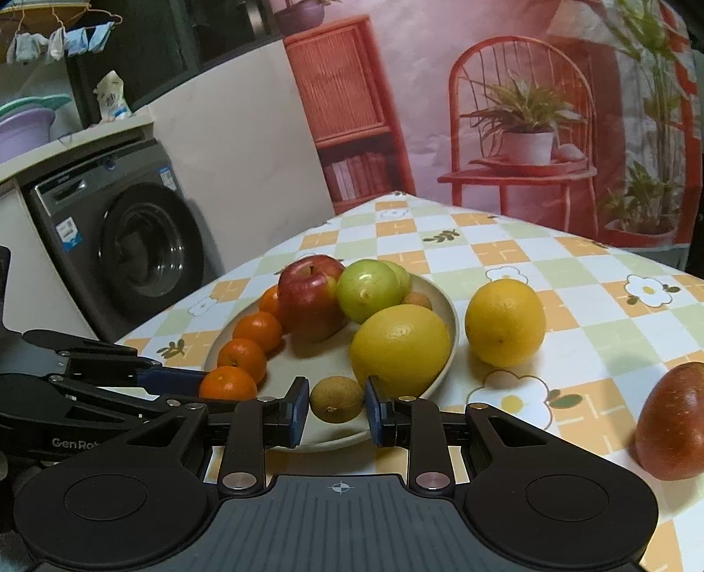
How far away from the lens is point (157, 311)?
96.4cm

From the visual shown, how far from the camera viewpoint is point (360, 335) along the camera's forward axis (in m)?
0.188

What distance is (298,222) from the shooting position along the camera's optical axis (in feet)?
3.861

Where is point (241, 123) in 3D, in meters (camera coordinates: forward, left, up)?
(0.989, 0.335, 0.643)

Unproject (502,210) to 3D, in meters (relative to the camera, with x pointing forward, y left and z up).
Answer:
(0.746, -0.426, 0.251)

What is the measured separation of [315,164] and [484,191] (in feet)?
1.863

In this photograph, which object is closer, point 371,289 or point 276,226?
point 371,289

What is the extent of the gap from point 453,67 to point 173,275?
3.587ft

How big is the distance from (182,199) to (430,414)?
1.237 m

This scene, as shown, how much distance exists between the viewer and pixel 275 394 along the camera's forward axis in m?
0.232

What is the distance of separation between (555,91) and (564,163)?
190mm

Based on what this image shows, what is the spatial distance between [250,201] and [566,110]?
42.66 inches

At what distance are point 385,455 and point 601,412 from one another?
0.458 ft

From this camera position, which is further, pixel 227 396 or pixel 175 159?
pixel 175 159

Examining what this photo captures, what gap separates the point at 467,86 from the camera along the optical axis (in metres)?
0.584

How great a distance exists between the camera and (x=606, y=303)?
21.5cm

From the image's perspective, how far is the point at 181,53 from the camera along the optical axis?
93.3 cm

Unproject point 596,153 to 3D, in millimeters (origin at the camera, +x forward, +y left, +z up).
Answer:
(586, -682, 403)

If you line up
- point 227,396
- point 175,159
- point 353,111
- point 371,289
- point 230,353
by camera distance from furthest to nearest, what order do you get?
point 175,159 > point 353,111 > point 230,353 > point 371,289 > point 227,396

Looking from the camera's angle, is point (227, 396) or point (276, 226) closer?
point (227, 396)

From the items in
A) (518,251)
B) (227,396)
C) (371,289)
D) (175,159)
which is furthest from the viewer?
(175,159)

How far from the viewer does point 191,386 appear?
195 mm

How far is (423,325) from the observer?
0.585 feet
